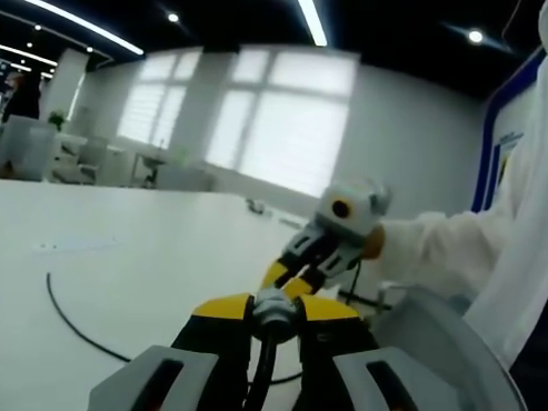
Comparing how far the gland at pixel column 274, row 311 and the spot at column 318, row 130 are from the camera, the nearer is the gland at pixel column 274, row 311.
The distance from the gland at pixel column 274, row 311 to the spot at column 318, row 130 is 2.5m.
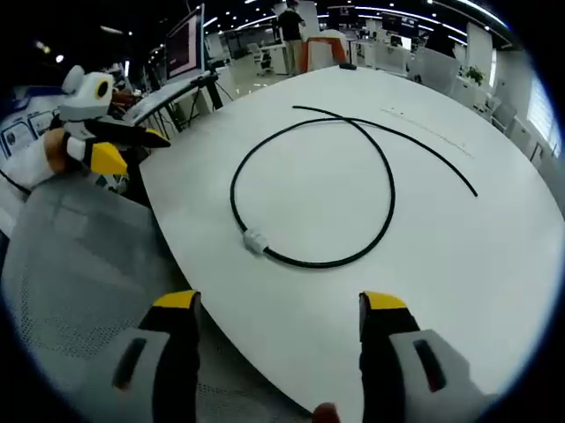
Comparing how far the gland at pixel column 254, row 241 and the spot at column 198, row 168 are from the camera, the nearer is the gland at pixel column 254, row 241.
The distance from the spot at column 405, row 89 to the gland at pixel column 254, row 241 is 0.8m.
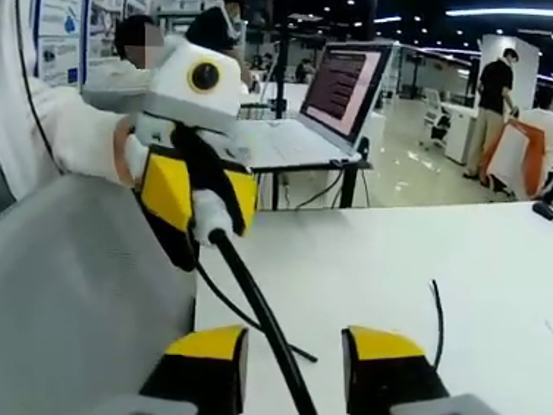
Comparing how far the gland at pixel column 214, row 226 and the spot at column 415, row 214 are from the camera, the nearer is the gland at pixel column 214, row 226.
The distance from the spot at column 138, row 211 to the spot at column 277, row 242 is 0.3m.
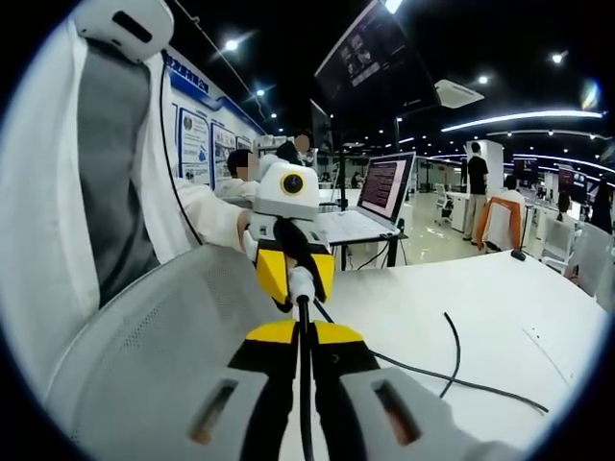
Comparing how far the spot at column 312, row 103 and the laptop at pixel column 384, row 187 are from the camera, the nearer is the laptop at pixel column 384, row 187.
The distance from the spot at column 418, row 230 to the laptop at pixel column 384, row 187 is 3.3m.
